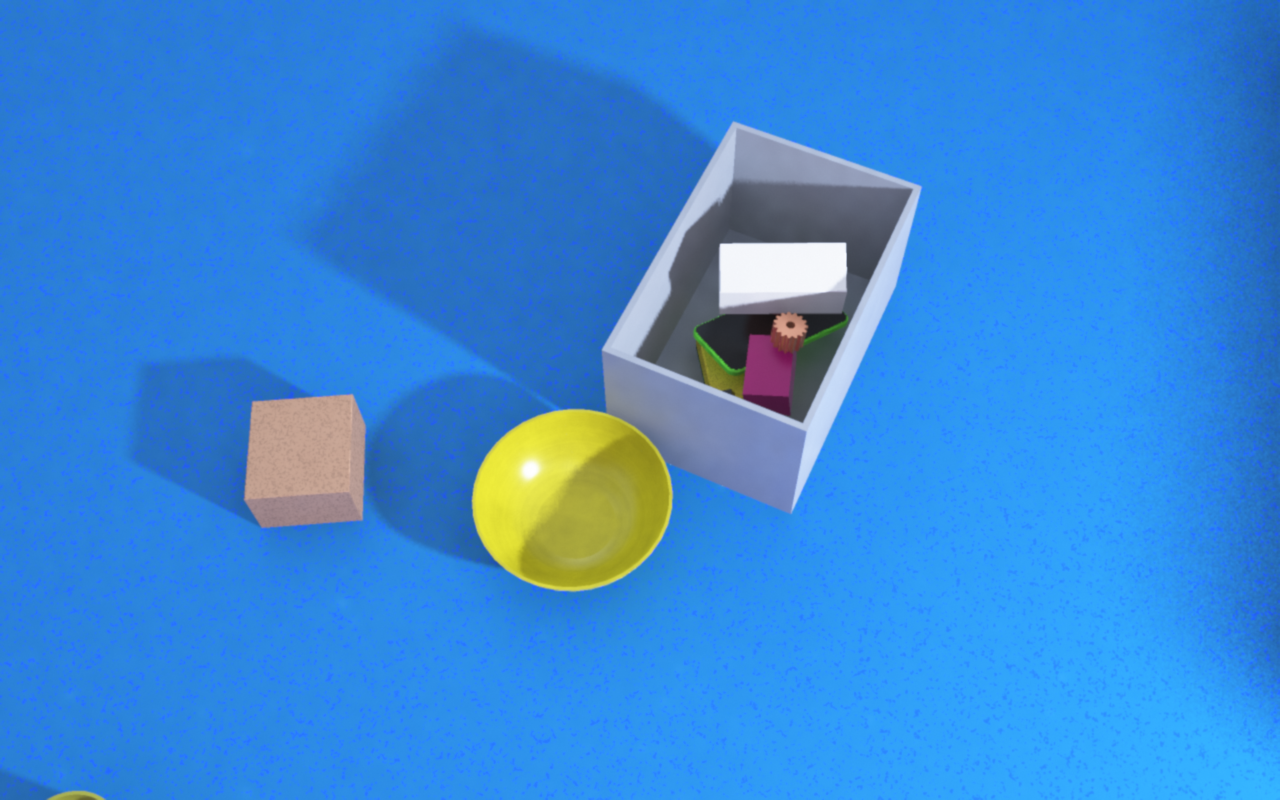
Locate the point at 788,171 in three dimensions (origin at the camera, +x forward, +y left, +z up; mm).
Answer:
(1350, -152, 233)

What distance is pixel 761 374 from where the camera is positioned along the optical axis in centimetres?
126.5

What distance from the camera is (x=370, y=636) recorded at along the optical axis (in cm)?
124.7

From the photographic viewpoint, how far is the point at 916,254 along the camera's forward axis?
4.781 feet

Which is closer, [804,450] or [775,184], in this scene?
[804,450]

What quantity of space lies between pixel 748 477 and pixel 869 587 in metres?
0.155

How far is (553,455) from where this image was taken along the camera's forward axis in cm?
131.6

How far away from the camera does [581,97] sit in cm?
158.0

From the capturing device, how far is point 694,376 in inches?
54.34

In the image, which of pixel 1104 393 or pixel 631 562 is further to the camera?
pixel 1104 393

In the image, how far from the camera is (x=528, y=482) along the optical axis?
131.0cm

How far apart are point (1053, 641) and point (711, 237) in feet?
1.753

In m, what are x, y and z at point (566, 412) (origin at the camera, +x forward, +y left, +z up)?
(1.294, 0.072, -0.012)

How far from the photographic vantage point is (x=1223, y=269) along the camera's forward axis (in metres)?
1.440

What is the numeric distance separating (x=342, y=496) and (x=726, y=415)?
375mm

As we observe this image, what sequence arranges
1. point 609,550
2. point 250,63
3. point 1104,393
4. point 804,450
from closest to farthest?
point 804,450
point 609,550
point 1104,393
point 250,63

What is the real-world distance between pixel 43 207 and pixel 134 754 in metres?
0.665

